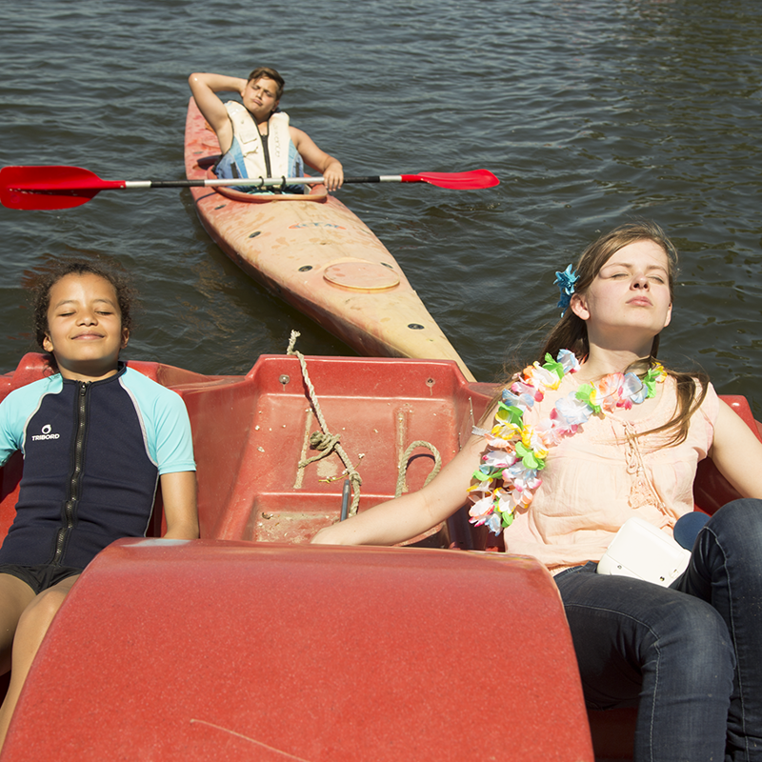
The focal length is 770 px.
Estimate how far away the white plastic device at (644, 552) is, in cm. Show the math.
Edge pixels: (616, 533), (683, 572)
Physical size ≈ 16.5 cm
Apparent size = sqrt((683 - 616)^2 + (572 - 533)^2) = 78 px
Distance = focal length * physical size / apparent size = 770 * 16.5 / 78 = 162.9 cm
